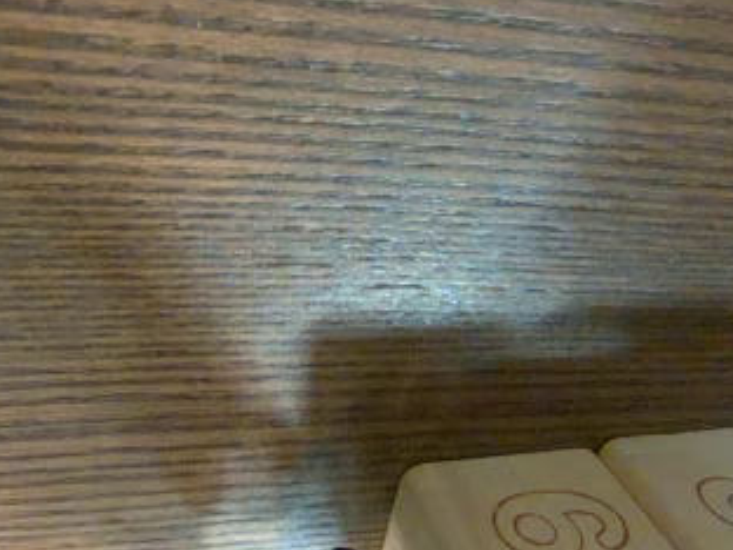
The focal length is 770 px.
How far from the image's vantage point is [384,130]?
77 millimetres

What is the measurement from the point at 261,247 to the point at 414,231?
0.02 metres

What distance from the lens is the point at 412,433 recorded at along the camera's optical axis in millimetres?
100

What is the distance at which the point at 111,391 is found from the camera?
0.267ft

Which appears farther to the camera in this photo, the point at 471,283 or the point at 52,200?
the point at 471,283

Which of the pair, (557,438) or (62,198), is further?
(557,438)

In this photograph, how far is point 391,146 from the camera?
7.8 cm

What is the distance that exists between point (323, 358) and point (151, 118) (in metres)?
0.03

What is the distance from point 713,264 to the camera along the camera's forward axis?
102mm

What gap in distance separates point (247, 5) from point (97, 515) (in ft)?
0.20

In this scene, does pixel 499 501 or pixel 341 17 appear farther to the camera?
pixel 499 501

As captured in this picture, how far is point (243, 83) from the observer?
7.0 centimetres

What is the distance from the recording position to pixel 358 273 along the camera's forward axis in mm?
85

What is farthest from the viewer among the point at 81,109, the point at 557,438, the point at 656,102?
the point at 557,438

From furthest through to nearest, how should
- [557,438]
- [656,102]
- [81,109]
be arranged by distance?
[557,438] > [656,102] > [81,109]

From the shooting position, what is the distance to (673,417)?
115 millimetres

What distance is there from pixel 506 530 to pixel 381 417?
0.02m

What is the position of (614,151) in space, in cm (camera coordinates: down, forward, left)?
(-1.3, 8.8, -2.6)

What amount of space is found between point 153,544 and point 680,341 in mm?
75

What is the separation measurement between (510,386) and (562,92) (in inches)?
1.50

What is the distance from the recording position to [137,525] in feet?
0.30

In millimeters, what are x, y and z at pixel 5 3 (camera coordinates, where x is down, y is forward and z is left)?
(-22, 60, 29)

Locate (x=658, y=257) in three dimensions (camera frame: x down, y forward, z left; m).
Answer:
(-0.002, 0.098, -0.035)
